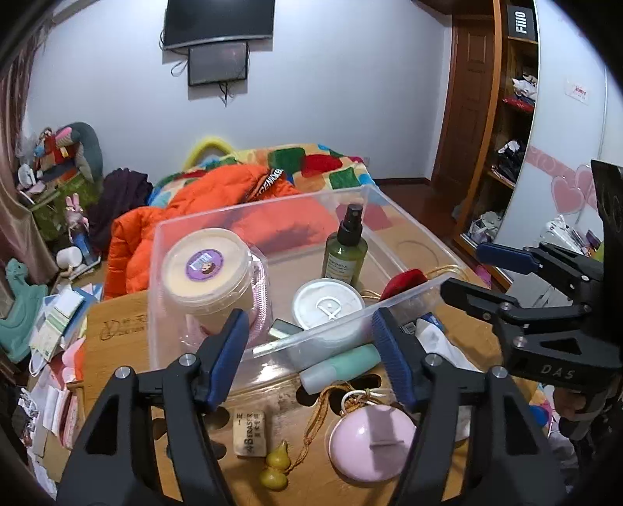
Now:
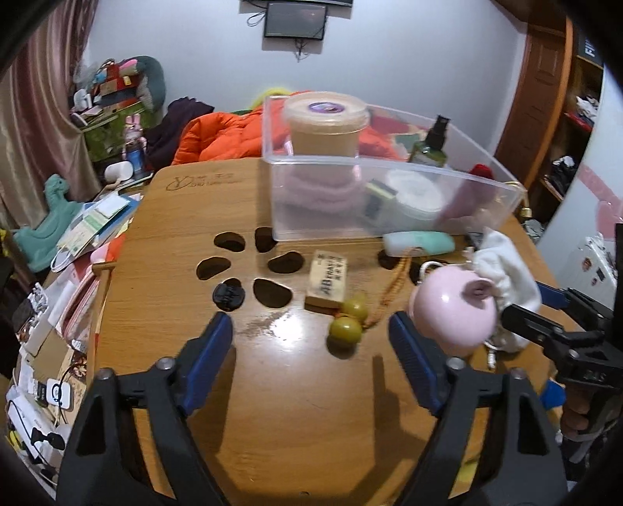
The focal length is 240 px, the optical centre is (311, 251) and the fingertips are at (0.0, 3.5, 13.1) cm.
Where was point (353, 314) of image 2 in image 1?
[275, 467]
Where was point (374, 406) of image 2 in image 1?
out of view
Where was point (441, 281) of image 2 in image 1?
[354, 429]
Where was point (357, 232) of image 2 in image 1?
[275, 370]
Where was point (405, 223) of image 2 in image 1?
[321, 353]
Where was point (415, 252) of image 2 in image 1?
[333, 385]
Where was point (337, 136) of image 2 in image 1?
[217, 312]
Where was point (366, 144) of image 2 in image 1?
[282, 232]
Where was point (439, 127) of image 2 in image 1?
[351, 223]
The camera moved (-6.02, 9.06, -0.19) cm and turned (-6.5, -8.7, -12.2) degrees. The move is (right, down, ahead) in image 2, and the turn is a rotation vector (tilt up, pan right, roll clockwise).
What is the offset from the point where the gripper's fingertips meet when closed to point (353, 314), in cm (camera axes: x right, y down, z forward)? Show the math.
In image 1: (275, 467)
Lens distortion: too large to triangulate
Estimated depth ≈ 13.4 cm
Right of the camera ≈ 2.4 cm
Down from the camera ≈ 3.7 cm
Offset = (right, down, depth) - fingertips = (2.4, 3.7, 13.4) - (0.0, 3.5, 13.1) = (2.4, 0.2, 0.3) cm
If I closed now, would that point be between the fingertips? maybe
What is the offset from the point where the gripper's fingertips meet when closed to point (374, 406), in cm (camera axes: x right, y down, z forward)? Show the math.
In image 1: out of view, so can't triangulate
Estimated depth ≈ 11.2 cm
Right of the camera ≈ 3.6 cm
Down from the camera ≈ 8.8 cm
Offset = (right, down, depth) - fingertips = (3.6, 8.8, 11.2) - (0.0, 3.5, 13.1) = (3.6, 5.3, -1.9) cm
If I closed now, would that point be between the fingertips? no
